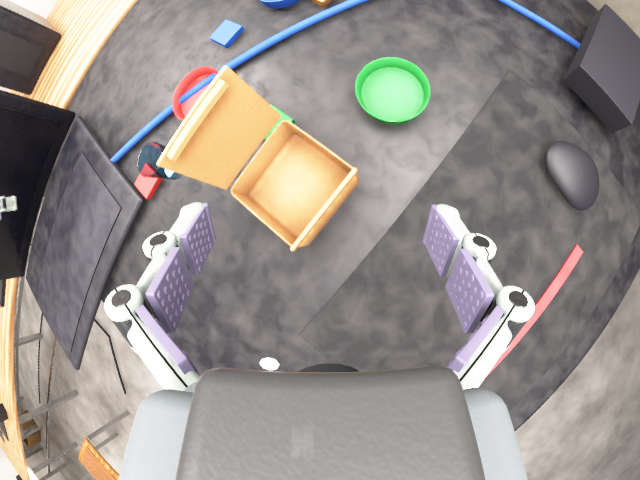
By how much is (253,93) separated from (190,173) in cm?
12.1

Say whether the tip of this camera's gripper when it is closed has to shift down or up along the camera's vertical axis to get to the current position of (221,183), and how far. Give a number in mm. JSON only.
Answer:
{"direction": "up", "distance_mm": 68}

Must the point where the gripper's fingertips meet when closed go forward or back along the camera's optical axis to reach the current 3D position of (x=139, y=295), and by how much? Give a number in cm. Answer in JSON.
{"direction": "back", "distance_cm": 5.7}

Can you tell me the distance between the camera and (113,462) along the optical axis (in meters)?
1.69

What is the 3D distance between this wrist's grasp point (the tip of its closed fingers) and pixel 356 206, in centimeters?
28.8

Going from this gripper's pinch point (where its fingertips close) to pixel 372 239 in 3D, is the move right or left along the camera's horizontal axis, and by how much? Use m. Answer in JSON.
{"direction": "right", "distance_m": 0.076}

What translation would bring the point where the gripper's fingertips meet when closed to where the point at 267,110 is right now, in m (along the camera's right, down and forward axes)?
(-0.067, -0.157, 0.207)

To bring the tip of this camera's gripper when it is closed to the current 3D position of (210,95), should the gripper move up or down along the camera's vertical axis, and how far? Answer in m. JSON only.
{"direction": "up", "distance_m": 0.139}

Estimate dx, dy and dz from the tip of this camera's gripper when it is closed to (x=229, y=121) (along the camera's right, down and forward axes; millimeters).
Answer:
(-106, -130, 174)

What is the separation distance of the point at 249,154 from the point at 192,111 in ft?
0.41

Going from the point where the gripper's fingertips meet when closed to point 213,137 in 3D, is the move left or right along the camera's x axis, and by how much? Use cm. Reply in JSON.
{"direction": "left", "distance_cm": 12.4}

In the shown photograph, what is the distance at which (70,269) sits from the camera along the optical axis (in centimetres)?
54.5

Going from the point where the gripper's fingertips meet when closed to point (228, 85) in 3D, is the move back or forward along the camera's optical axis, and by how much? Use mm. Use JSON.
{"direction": "forward", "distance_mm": 124}

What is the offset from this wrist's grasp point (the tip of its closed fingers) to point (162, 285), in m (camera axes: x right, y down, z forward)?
(-0.054, 0.025, -0.049)

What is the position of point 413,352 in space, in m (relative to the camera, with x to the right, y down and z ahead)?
(0.142, 0.171, 0.406)

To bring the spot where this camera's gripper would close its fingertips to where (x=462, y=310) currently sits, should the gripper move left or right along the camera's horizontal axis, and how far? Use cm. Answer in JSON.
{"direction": "right", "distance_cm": 5.4}

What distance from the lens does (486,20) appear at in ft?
1.17

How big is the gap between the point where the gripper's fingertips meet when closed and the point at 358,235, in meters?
0.29

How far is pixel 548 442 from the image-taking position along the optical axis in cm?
97.6

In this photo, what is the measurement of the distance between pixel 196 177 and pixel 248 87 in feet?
0.41
